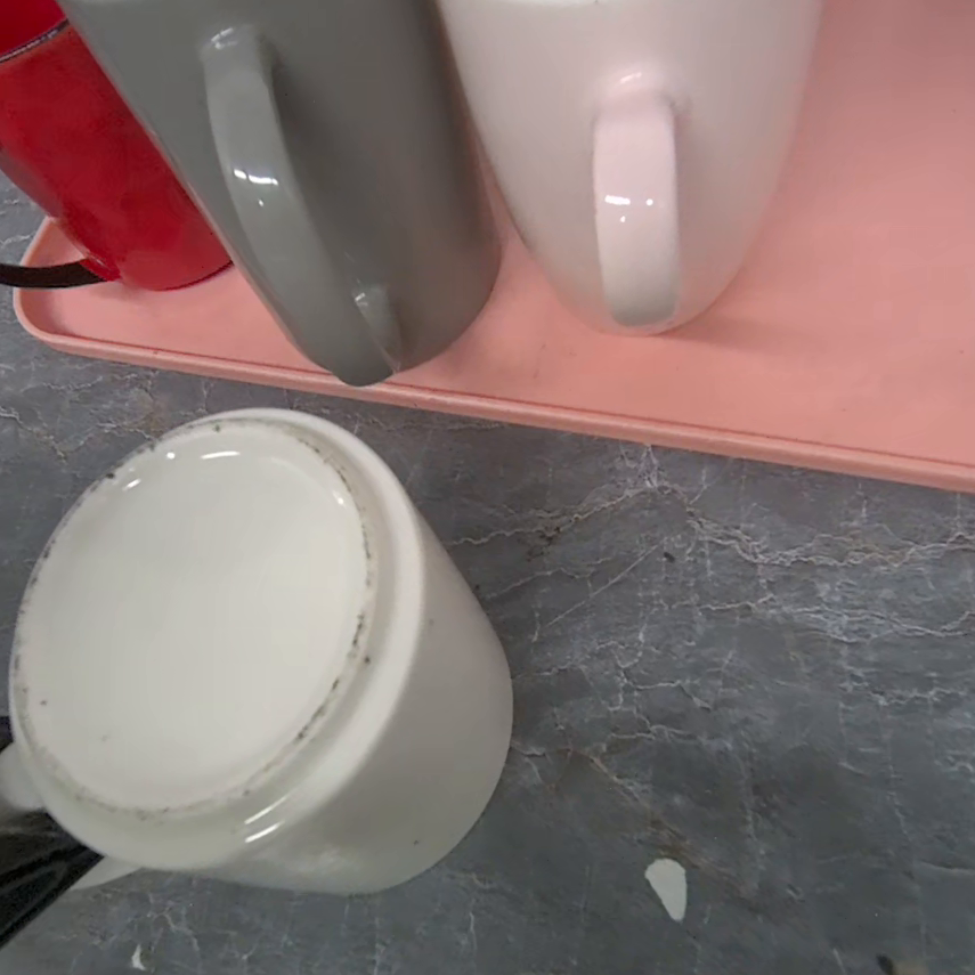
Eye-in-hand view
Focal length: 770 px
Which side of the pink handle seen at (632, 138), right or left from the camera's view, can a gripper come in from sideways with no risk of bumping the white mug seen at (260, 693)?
right

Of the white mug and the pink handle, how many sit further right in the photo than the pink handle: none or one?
none

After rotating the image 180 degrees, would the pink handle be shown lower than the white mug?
yes

